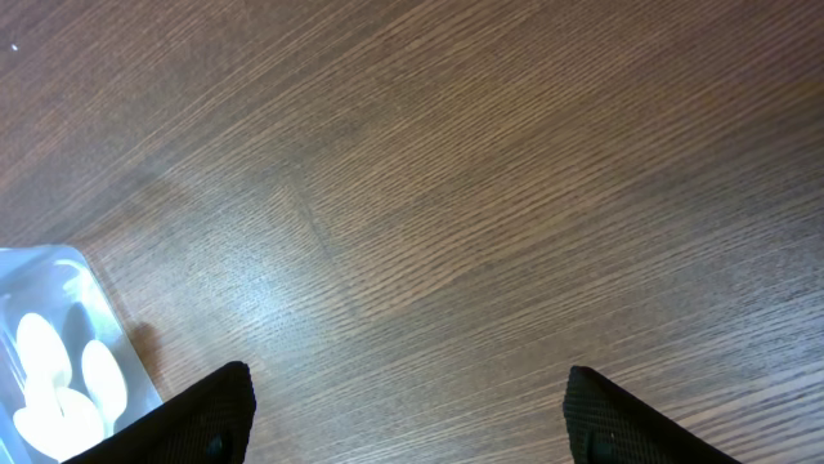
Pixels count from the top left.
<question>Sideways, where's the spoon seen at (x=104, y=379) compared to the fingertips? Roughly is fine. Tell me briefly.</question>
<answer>About 8 inches left, I think.</answer>
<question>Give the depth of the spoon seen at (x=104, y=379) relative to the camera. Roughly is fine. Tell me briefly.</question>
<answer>11 inches or so.</answer>
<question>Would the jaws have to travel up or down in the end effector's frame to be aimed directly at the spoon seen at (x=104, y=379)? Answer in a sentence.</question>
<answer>Shift down.</answer>
